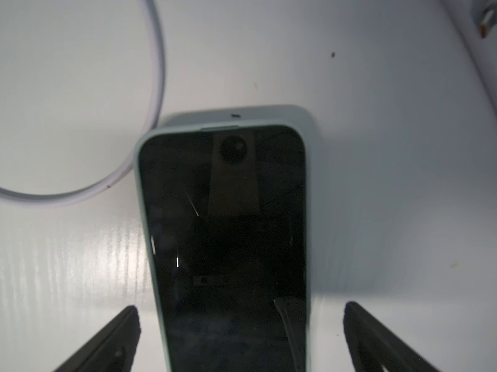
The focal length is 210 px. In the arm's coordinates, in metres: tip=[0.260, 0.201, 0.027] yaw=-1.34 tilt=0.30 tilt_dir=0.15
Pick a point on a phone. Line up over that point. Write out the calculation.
Phone: at (221, 176)
Spot straight below the gripper: (235, 301)
Offset right in the image ≈ -0.006 m
Offset up in the image ≈ 0.057 m
Image right, in the arm's axes = (cos(yaw), sin(yaw)) = (cos(-1.34), sin(-1.34)) = (0.229, -0.973)
Image up, in the arm's axes = (-sin(yaw), cos(yaw)) = (0.973, 0.229)
Move = offset right * image right + offset up * image up = -0.006 * (0.229, -0.973) + 0.057 * (0.973, 0.229) = (0.054, 0.019) m
Target = tip + move = (0.260, 0.201) + (0.054, 0.019) = (0.314, 0.220) m
Distance to move = sqrt(0.054^2 + 0.019^2) = 0.057 m
Already lined up (within 0.02 m)? 0.057 >= 0.02, so no
